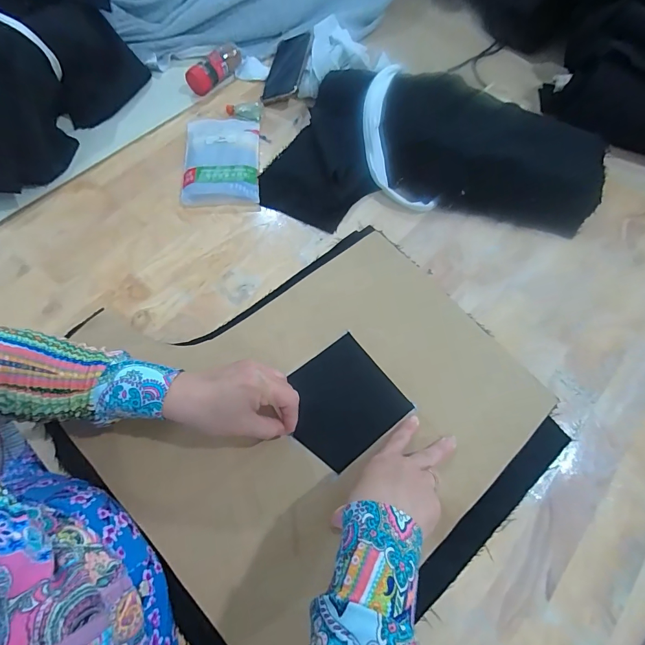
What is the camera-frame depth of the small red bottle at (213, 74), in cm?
64.9
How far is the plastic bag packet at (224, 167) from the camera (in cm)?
56.4
